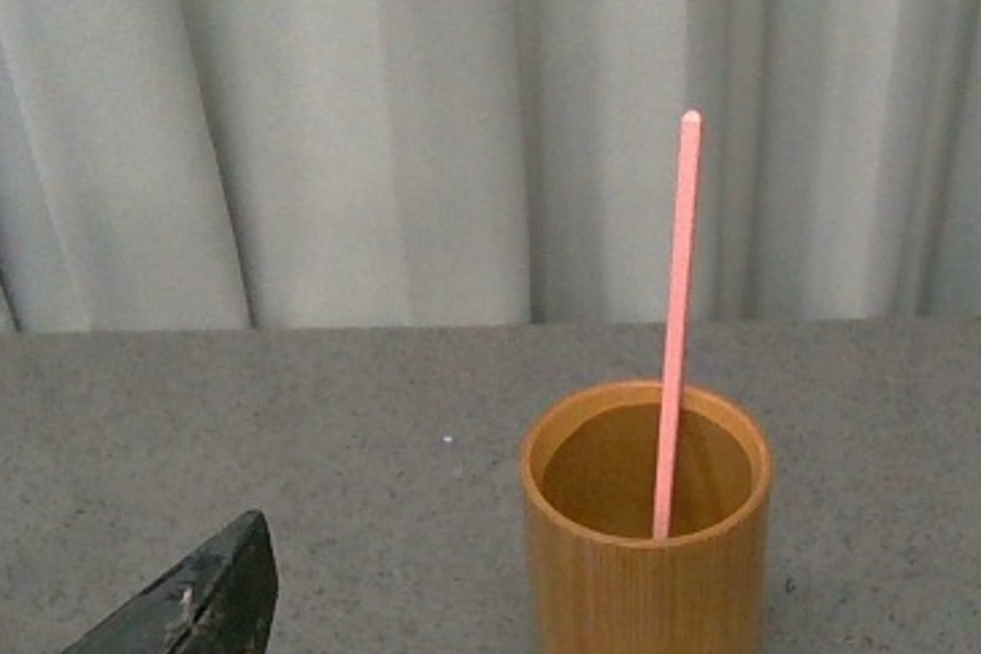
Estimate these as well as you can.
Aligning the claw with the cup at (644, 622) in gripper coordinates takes 0.3 cm right and 17.7 cm down.
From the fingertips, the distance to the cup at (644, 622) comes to 23.7 cm.
